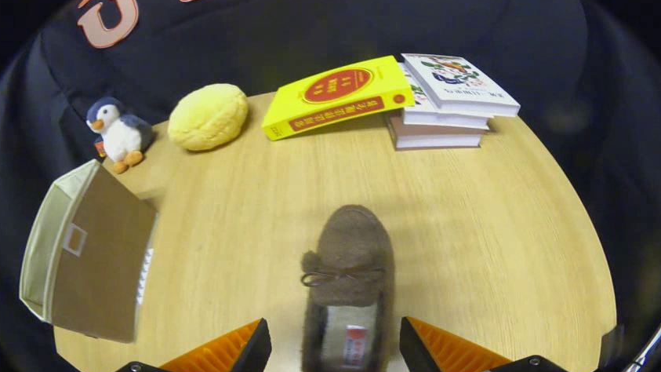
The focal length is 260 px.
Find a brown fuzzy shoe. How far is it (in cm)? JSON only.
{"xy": [348, 297], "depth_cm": 20.4}
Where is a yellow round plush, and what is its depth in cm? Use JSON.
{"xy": [208, 116], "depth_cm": 38.5}
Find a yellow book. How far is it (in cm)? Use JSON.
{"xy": [339, 96], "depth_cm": 38.0}
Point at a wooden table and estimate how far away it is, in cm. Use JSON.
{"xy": [492, 242], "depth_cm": 28.8}
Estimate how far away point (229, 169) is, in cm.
42.1
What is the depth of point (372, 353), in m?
0.18
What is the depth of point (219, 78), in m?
0.55
